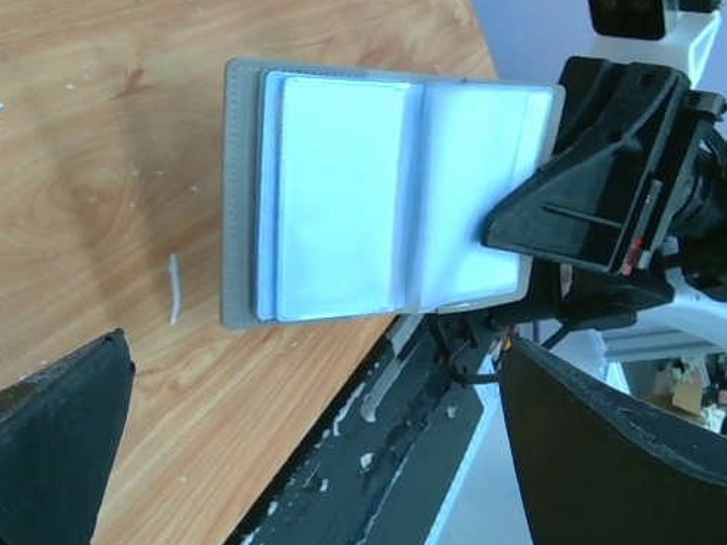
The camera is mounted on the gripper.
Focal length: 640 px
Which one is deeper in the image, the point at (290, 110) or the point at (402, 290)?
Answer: Farther: the point at (402, 290)
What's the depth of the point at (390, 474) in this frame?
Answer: It's about 40.8 cm away.
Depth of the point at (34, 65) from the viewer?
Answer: The point at (34, 65) sits about 25.4 cm away.
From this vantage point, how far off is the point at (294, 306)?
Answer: Looks like 26.0 cm.
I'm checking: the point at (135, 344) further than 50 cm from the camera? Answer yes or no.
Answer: no
